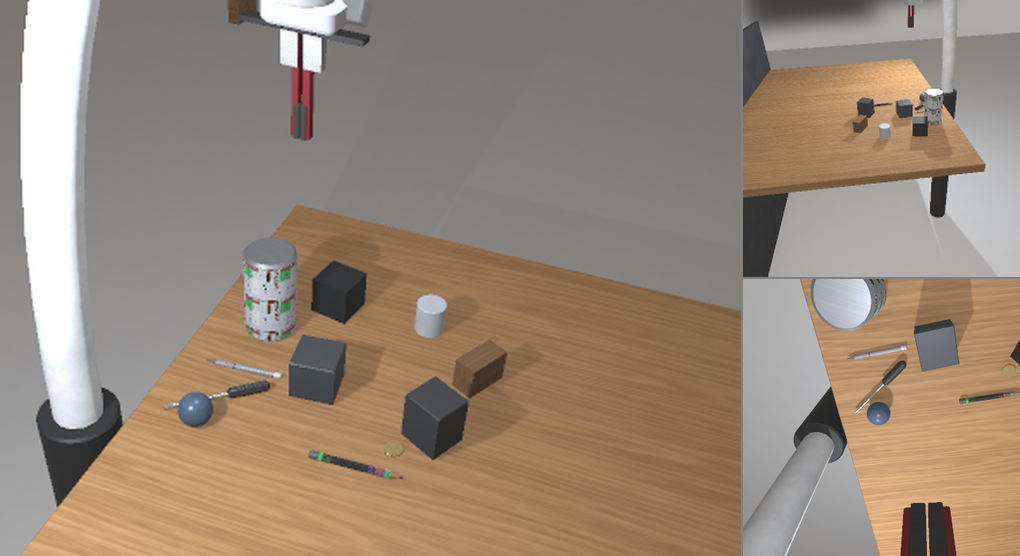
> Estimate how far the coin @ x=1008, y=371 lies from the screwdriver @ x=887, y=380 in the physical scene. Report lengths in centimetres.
20.1 centimetres
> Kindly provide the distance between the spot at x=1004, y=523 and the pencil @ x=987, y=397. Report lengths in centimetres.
33.7 centimetres
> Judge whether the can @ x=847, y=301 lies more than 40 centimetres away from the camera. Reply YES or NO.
NO
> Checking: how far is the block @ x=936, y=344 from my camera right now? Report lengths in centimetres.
35.1 centimetres
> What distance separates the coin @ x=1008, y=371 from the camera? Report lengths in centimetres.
40.6 centimetres
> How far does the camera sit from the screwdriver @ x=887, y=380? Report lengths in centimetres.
42.9 centimetres
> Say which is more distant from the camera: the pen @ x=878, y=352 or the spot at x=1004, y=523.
the spot at x=1004, y=523
